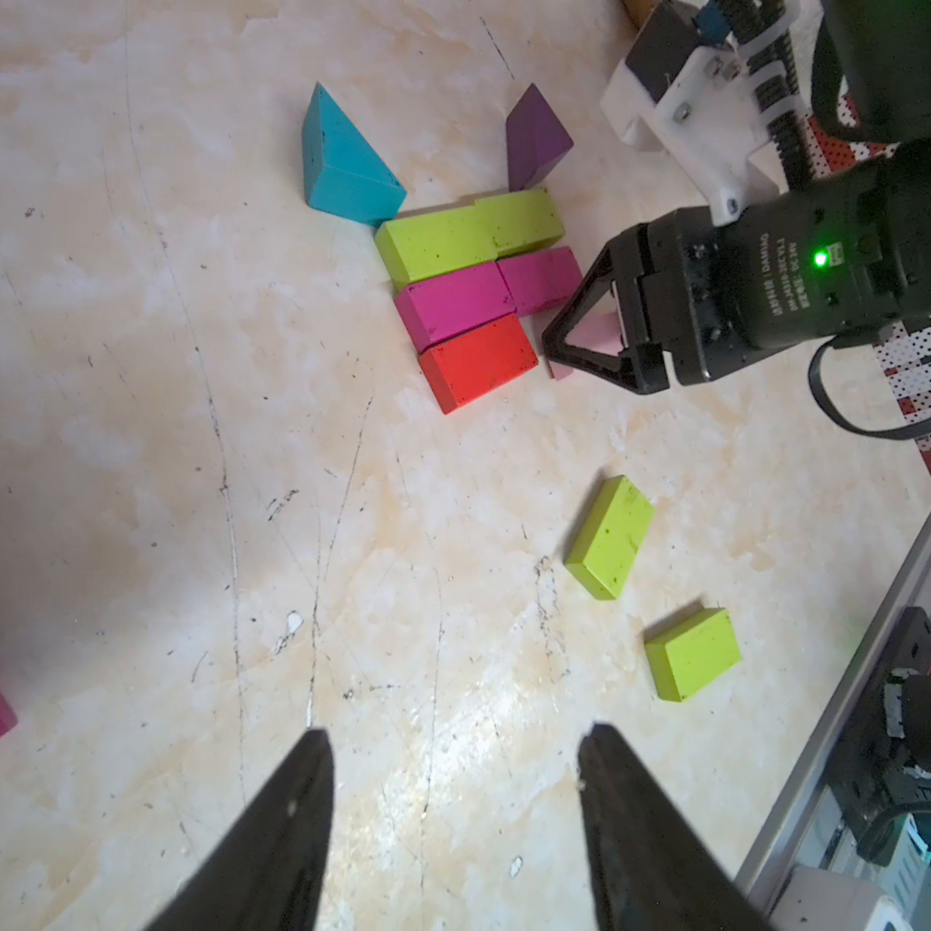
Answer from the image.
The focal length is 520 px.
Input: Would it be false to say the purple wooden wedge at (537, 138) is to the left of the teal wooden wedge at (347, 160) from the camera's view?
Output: Yes
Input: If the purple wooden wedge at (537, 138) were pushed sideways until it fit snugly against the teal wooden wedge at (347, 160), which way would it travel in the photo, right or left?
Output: Left
